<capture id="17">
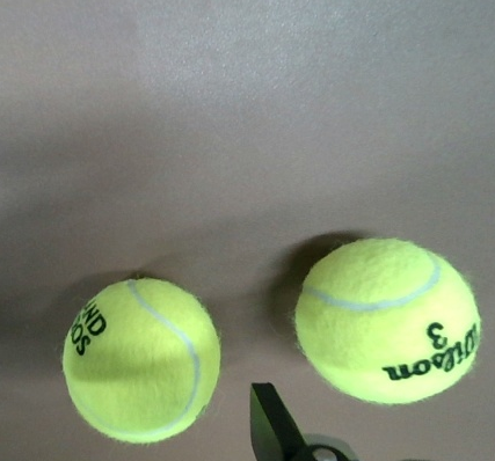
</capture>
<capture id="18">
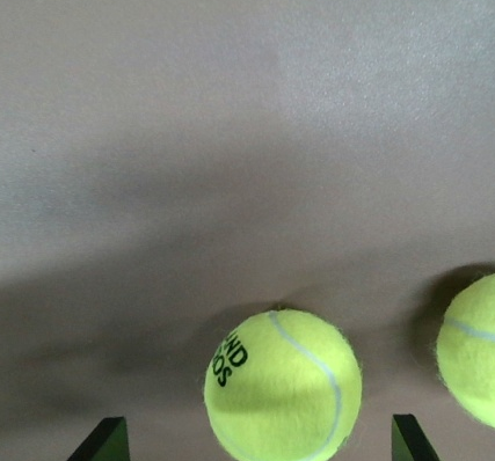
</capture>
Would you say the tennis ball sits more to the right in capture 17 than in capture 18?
No
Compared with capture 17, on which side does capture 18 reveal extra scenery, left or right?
Left
